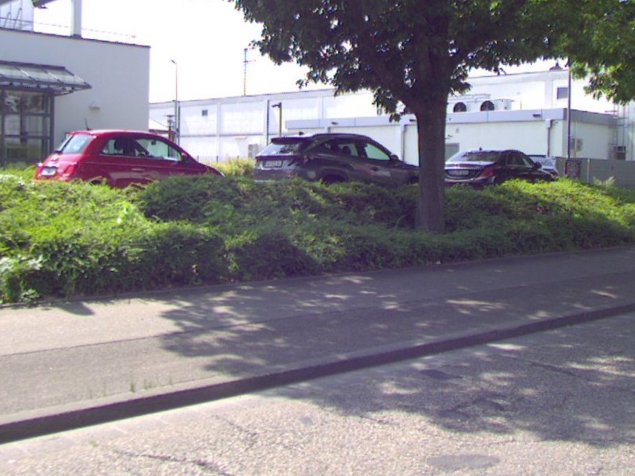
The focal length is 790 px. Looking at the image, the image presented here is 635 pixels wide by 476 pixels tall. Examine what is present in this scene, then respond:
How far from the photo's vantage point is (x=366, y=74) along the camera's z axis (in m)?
13.7

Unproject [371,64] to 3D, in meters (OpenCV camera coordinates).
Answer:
(0.92, -2.89, 13.67)

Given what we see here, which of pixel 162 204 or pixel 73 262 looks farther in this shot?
pixel 162 204

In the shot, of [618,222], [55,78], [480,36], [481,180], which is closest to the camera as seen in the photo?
[480,36]

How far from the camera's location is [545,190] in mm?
18315

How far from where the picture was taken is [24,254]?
793 centimetres

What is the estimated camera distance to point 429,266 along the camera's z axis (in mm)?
11867

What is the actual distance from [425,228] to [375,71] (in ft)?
9.18

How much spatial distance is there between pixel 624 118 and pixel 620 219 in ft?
104

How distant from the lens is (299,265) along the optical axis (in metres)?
10.4

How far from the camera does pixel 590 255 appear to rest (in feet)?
47.0

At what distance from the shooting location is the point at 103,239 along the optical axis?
28.2 feet

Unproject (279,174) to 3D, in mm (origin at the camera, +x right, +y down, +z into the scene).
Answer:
(-793, -1238, 16081)

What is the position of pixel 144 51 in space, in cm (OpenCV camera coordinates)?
(-637, -660, 2852)

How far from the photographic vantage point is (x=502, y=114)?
44241 millimetres

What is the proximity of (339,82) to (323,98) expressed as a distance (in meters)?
48.3

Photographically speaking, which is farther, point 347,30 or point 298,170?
point 298,170

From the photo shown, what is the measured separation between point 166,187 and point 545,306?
5492 millimetres

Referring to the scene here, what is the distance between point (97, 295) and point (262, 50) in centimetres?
599

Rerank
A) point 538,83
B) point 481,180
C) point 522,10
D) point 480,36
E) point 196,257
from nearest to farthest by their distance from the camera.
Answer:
point 196,257
point 480,36
point 522,10
point 481,180
point 538,83

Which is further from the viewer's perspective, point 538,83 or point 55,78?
point 538,83

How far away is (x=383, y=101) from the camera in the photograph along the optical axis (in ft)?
46.3

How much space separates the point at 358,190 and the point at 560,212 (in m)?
4.25
